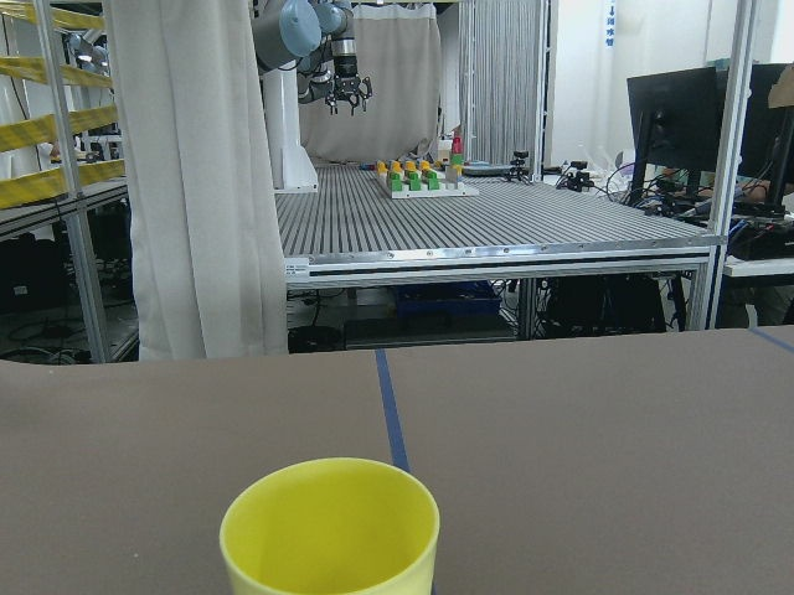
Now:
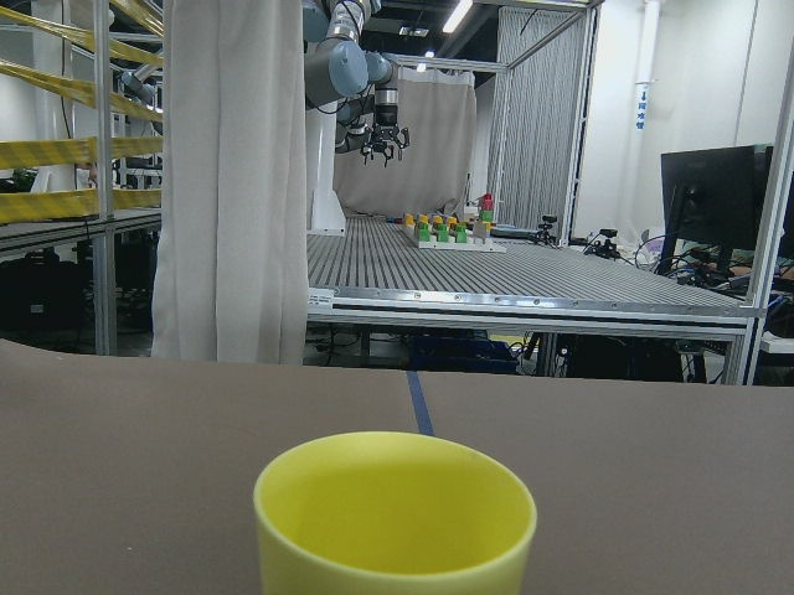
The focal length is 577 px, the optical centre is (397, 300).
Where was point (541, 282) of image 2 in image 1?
[512, 226]
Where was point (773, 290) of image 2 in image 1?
[734, 215]
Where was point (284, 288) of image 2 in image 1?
[260, 261]
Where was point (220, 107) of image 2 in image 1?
[173, 88]
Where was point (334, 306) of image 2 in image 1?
[311, 274]
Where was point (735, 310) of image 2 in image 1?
[697, 240]
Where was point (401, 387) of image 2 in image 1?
[370, 368]
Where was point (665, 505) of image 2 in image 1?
[598, 464]
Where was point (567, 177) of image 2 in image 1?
[536, 110]
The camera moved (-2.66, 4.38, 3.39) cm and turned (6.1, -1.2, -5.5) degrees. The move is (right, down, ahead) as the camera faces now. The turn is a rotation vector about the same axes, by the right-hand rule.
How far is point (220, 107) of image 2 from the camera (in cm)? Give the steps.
In image 1: (173, 88)
Lens distortion: small
Corrected for the turn = (173, 88) rotated by (-6.1, 1.2, 5.5) degrees = (212, 138)
Shift in y = 138 - 107 = 31 px
Pixels from centre = 138 - 300 = -162 px
Depth = (focal length × move down - pixels from centre × move ahead) / shift = (577 × 4.38 - (-162) × 3.39) / 31 = (2527.26 - (-549.18)) / 31 = 3076.44 / 31 = 99.2 cm
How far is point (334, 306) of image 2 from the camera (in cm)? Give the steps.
In image 1: (311, 274)
Lens distortion: small
Corrected for the turn = (311, 274) rotated by (-6.1, 1.2, 5.5) degrees = (323, 328)
Shift in y = 328 - 306 = 22 px
Pixels from centre = 328 - 300 = 28 px
Depth = (focal length × move down - pixels from centre × move ahead) / shift = (577 × 4.38 - 28 × 3.39) / 22 = (2527.26 - 94.92) / 22 = 2432.34 / 22 = 110.6 cm
